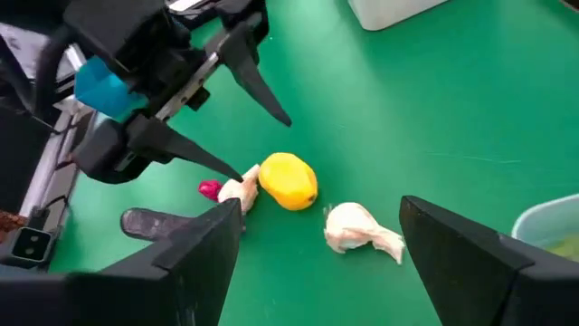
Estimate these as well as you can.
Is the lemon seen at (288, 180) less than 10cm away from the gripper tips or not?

No.

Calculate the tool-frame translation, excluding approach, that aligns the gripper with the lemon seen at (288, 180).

Left by 1.1cm, then down by 6.2cm.

